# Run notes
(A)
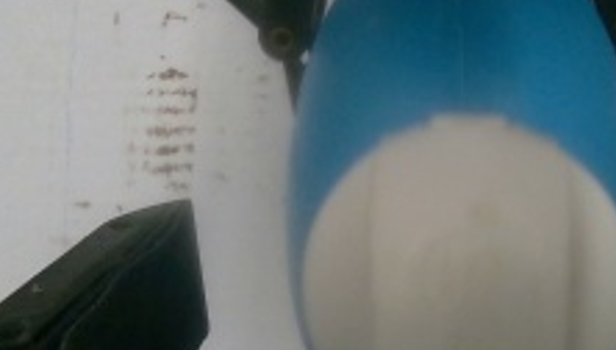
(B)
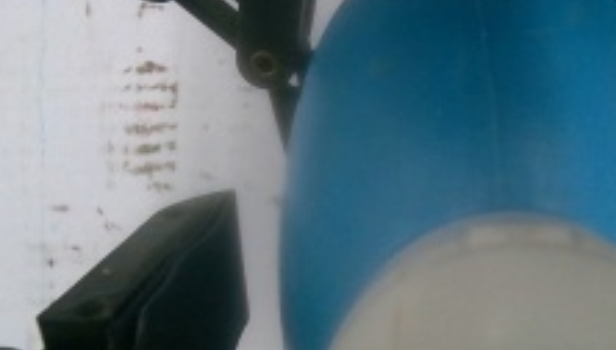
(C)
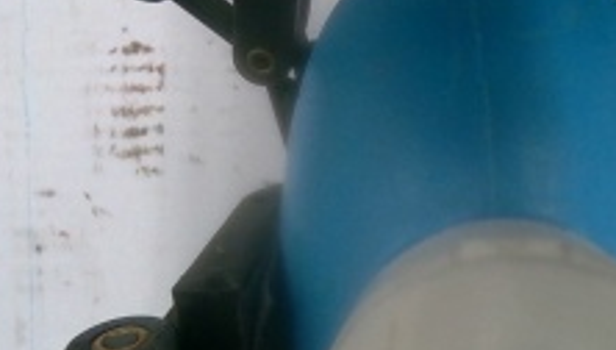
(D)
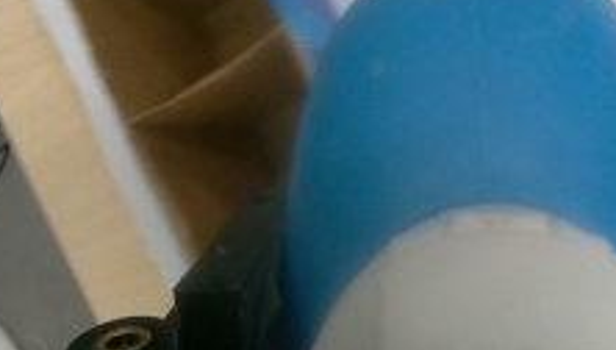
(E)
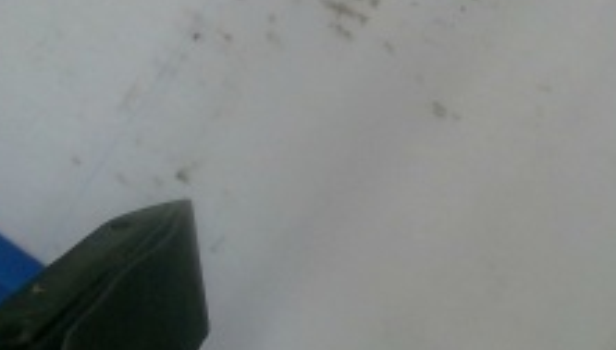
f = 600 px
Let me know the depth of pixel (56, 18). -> 35.4 cm
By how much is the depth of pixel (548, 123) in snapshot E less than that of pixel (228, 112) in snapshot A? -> 5.5 cm
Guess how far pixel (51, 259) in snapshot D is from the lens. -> 136.8 cm
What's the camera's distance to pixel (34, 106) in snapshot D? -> 56.3 cm
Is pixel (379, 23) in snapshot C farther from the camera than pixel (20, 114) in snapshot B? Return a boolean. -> false
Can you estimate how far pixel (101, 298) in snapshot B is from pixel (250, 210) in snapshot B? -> 26.2 cm
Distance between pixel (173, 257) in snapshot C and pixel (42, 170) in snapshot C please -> 8.6 cm
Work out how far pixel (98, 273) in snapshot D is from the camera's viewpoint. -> 55.4 cm
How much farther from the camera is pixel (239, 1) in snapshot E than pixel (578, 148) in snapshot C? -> 27.9 cm
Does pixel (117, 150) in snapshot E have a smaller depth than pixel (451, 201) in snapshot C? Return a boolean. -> false
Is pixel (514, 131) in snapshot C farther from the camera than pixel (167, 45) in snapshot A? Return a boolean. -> false
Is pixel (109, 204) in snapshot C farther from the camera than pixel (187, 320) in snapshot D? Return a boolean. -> true
